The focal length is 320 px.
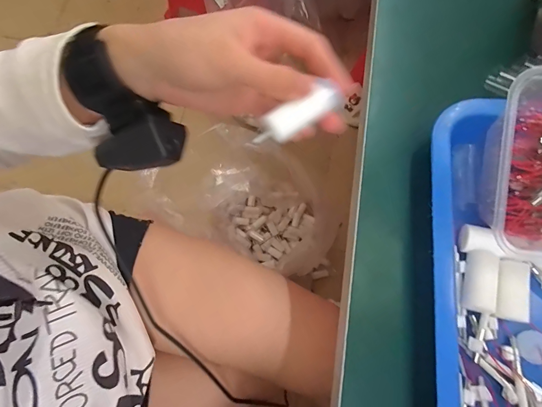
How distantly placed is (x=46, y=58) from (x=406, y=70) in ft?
1.37

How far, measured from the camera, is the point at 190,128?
650mm

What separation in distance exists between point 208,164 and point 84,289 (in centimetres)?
40.1

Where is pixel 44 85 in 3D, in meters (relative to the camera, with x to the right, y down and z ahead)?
(-0.143, -0.075, 0.205)

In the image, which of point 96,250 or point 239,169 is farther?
point 239,169

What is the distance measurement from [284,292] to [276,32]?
0.25m

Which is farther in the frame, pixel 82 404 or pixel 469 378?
pixel 82 404

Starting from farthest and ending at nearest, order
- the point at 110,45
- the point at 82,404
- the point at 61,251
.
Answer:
1. the point at 61,251
2. the point at 82,404
3. the point at 110,45

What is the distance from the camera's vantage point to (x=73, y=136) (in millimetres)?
232

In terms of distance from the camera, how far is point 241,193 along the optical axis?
0.91m

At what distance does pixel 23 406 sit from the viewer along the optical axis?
0.846 feet

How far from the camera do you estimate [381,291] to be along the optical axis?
0.878 feet

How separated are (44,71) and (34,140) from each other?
0.210 ft

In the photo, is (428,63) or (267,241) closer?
(428,63)

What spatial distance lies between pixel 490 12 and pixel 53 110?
47.4cm

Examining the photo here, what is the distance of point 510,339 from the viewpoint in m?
0.23

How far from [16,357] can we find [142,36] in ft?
0.87

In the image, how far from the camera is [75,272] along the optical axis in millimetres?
329

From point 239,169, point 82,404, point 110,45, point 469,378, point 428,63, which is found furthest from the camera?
point 239,169

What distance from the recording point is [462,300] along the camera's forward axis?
0.23 m

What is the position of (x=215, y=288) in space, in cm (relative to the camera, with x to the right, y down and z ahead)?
(-6.2, 9.4, 35.9)

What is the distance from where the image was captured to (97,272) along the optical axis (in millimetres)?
340

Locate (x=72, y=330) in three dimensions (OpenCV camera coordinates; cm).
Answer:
(-18.2, 11.6, 29.5)
